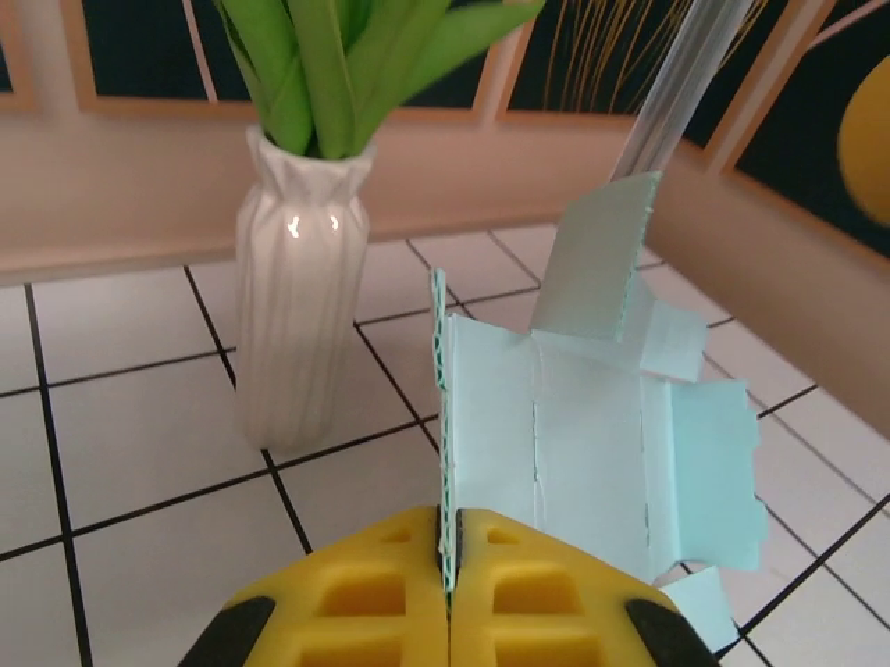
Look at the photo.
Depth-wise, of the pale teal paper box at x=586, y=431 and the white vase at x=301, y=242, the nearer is the pale teal paper box.
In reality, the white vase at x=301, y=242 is 52 mm wide.
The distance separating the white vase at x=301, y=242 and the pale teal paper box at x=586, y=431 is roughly 139 mm.
